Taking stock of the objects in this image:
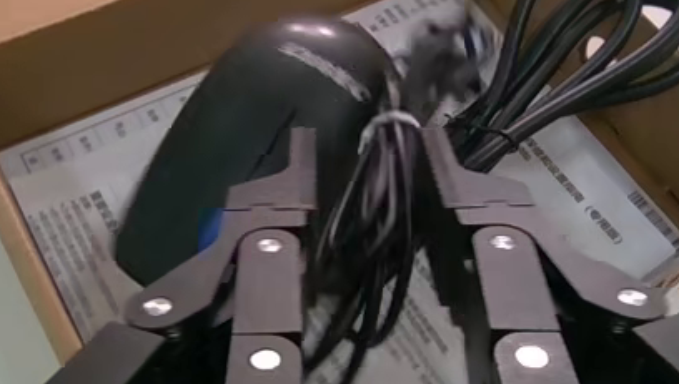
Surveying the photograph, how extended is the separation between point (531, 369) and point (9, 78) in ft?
0.721

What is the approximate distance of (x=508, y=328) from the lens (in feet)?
0.331

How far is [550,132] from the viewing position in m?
0.305

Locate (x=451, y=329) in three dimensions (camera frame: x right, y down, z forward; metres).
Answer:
(0.040, 0.048, 0.263)

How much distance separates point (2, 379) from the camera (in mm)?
233

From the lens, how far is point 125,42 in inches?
10.56

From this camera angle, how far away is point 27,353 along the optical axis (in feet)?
0.781

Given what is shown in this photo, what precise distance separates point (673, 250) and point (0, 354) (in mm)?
248

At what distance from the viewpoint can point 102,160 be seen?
10.86 inches

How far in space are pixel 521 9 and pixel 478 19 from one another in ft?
0.229

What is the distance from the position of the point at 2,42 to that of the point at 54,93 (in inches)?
1.37

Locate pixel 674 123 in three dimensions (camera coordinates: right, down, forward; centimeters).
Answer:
(12.9, -2.7, 28.0)

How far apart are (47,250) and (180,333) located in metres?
0.172

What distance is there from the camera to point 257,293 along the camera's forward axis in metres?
0.107

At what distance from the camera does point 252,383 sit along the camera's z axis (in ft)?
0.300

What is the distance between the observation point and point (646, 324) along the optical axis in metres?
0.104

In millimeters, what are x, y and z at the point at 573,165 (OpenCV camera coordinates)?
(95, -11, 299)
